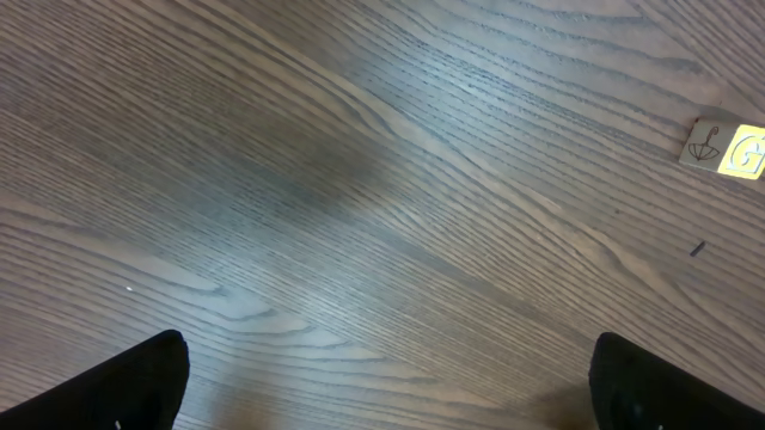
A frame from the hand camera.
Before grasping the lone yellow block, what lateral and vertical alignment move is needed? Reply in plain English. I'd say 20.7 centimeters to the right and 0.8 centimeters up.
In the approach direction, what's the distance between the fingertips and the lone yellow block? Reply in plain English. 15.4 centimeters forward.
